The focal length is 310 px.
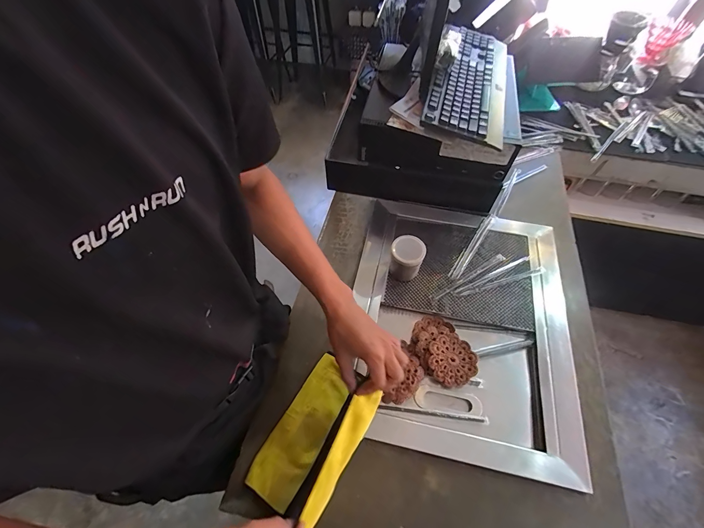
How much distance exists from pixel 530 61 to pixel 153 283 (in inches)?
64.80

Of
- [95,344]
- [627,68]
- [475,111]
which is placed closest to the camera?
[95,344]

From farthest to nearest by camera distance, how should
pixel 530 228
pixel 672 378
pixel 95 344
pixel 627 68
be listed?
pixel 672 378 > pixel 627 68 > pixel 530 228 > pixel 95 344

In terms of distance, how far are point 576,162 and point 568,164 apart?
0.069ft

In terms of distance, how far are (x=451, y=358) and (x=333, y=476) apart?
0.282m

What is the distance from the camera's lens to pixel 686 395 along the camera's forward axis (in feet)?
4.642

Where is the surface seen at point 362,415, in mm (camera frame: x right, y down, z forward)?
(18, 241, 496)

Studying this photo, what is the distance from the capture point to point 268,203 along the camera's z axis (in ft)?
1.444

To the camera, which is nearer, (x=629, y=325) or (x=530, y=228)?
(x=530, y=228)

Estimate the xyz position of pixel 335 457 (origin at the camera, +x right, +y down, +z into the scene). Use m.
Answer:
(-0.023, 0.278, 0.446)

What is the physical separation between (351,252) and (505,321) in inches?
14.05

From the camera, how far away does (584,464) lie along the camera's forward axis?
0.490 m

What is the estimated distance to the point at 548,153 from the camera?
0.932 m

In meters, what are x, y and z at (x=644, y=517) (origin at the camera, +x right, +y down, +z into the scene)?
(1.131, 0.981, 1.202)

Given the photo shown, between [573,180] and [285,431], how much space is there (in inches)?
50.78

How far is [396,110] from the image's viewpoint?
68.0 centimetres

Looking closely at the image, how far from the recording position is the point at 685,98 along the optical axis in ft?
3.539

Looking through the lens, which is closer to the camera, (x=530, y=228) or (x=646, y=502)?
(x=530, y=228)

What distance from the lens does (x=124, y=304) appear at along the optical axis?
193mm

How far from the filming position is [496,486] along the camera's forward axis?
473 mm

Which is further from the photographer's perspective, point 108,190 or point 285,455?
point 285,455

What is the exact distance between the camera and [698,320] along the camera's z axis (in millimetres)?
1537

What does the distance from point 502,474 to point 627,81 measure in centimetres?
140.3
